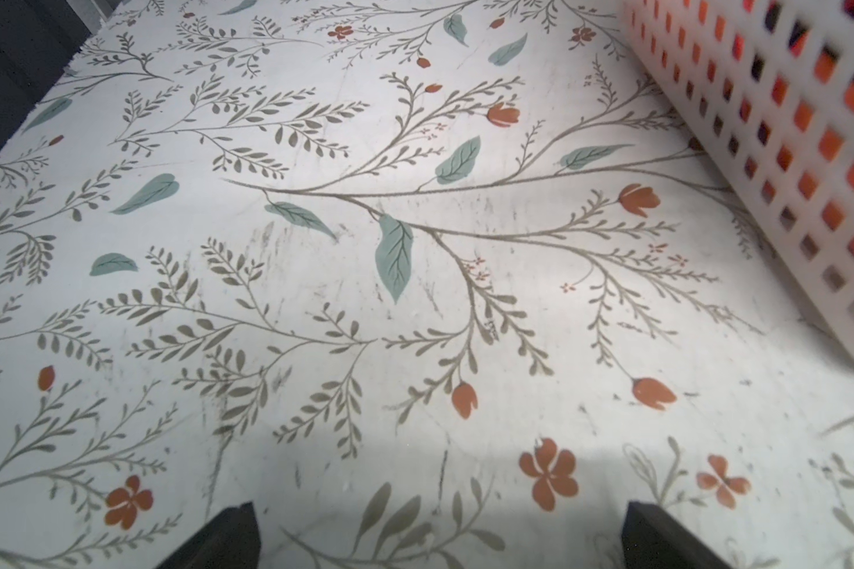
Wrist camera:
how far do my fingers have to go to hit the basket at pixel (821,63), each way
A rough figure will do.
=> Along the gripper's own axes, the basket at pixel (821,63) is offset from the fingertips by 88 mm to the right, 94 mm up and 41 mm forward.
